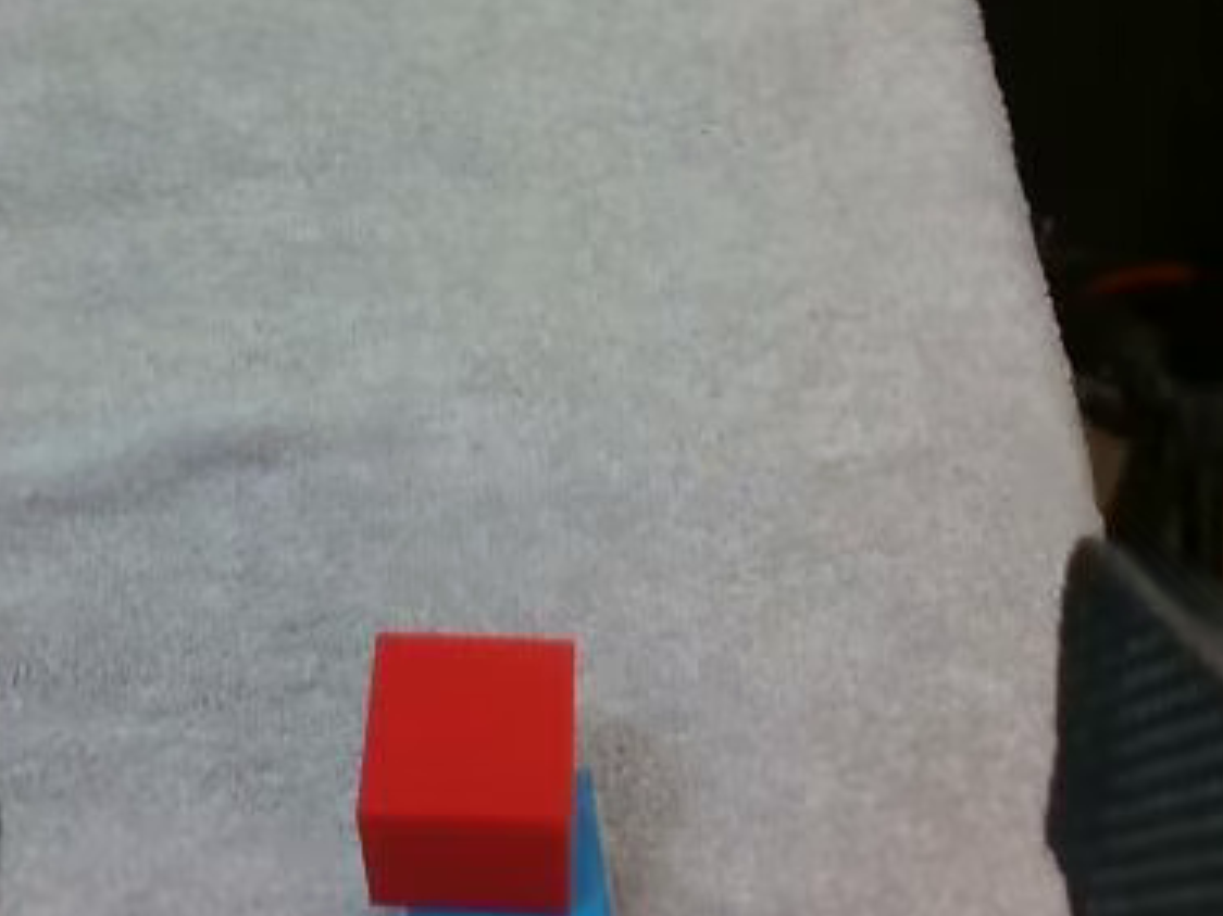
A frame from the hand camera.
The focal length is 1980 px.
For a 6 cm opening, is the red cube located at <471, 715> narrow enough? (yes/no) Yes
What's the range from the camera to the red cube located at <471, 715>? 35.7 cm
